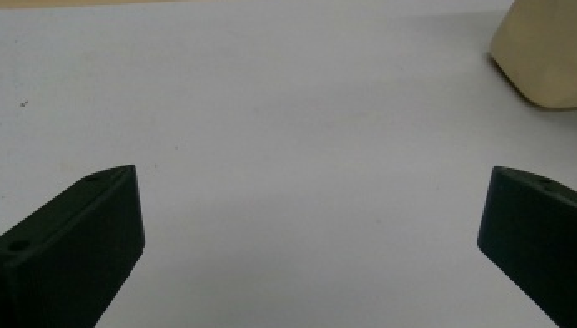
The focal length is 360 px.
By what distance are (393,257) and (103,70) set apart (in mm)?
227

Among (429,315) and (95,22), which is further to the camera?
(95,22)

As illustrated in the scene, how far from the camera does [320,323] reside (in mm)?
168

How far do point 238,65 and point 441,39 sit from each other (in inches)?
7.10

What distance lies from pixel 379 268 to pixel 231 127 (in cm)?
12.5

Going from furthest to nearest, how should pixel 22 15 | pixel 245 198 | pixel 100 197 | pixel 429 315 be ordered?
pixel 22 15 → pixel 245 198 → pixel 429 315 → pixel 100 197

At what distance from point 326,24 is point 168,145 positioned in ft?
0.581

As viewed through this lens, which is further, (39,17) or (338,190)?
(39,17)

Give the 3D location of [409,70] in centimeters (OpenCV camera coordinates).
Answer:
(9.6, -7.3, 28.7)

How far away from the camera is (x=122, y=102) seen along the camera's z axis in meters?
0.239

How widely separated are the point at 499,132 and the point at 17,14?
0.372 metres

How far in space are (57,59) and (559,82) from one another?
35.5 cm

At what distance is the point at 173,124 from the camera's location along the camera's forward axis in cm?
23.2

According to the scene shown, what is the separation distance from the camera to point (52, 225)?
0.211 ft

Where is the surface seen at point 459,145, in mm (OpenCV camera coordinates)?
(116, -12, 245)

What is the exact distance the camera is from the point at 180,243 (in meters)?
0.185

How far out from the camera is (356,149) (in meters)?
0.234

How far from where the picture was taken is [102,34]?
277 millimetres

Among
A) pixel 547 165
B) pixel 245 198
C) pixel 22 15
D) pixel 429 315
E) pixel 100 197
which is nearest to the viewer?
pixel 100 197

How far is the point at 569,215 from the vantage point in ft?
0.238

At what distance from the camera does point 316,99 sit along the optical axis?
25.8cm

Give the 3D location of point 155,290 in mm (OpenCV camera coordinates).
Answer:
(-64, 60, 170)

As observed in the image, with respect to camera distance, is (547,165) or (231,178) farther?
(547,165)
